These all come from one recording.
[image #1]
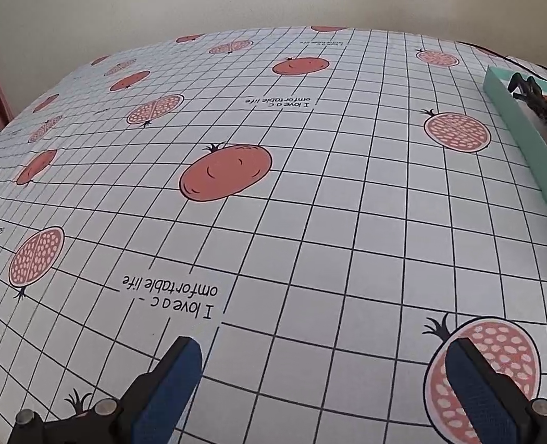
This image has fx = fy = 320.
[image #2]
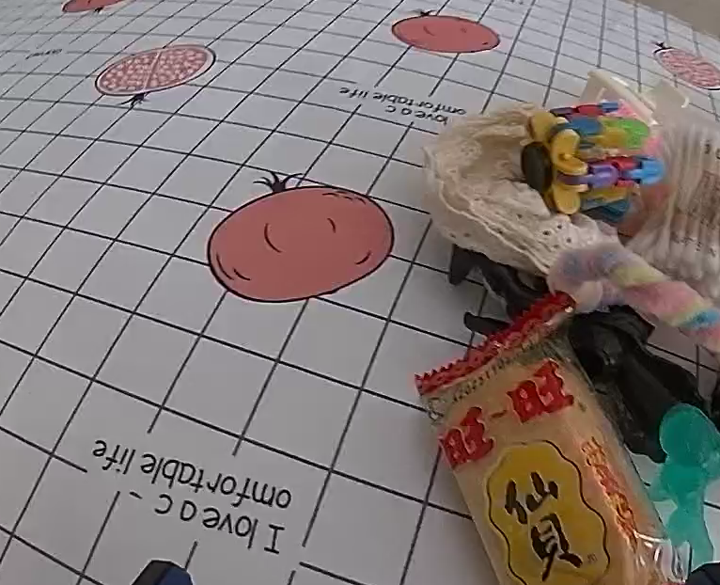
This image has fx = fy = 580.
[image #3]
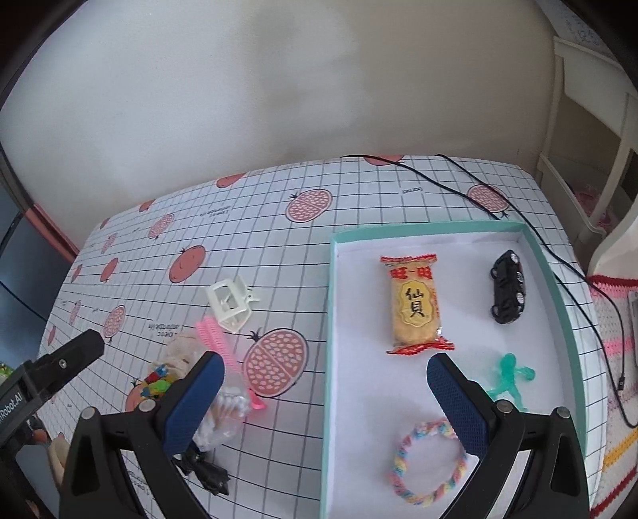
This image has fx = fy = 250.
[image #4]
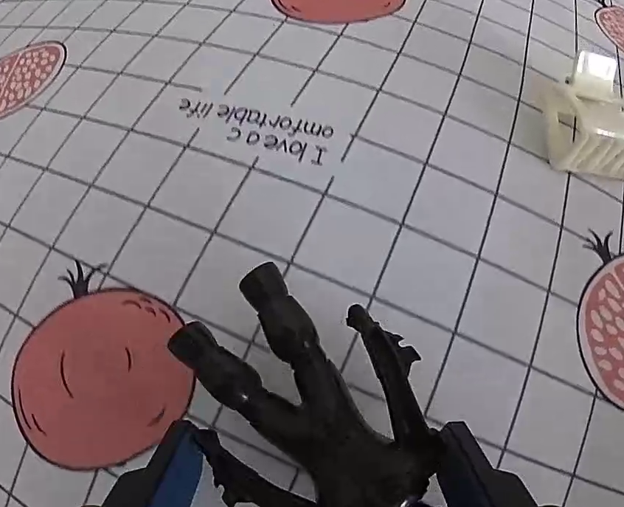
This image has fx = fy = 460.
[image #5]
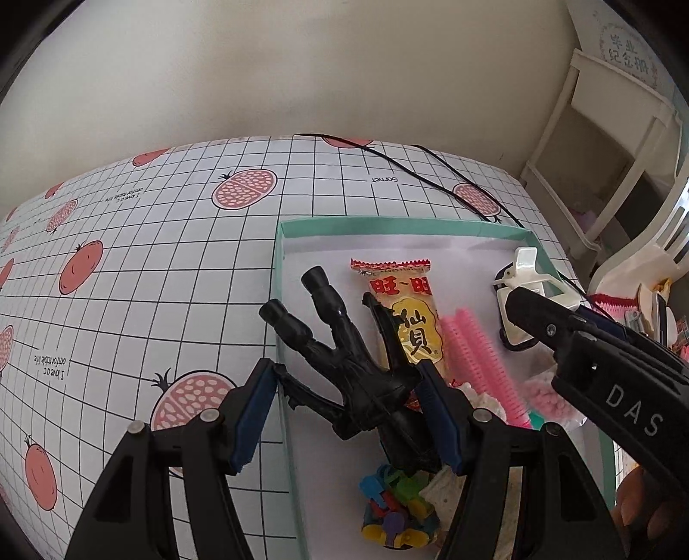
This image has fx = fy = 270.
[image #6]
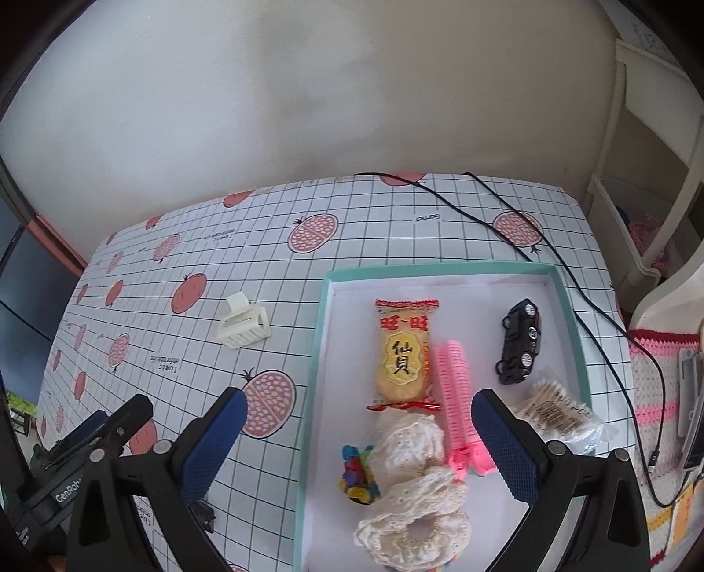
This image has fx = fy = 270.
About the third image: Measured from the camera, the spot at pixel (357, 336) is 214 mm away.
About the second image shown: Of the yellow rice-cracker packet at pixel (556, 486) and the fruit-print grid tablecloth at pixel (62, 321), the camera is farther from the fruit-print grid tablecloth.
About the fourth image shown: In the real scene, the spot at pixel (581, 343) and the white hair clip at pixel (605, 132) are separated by 82 mm, point to point.
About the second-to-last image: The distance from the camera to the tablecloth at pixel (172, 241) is 192 mm.
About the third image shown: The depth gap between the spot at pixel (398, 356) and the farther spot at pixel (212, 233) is 152 mm.
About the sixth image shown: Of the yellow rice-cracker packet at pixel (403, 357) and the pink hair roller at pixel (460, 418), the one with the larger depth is the yellow rice-cracker packet.
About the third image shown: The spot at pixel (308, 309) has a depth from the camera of 244 mm.
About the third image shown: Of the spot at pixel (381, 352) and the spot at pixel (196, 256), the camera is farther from the spot at pixel (196, 256).
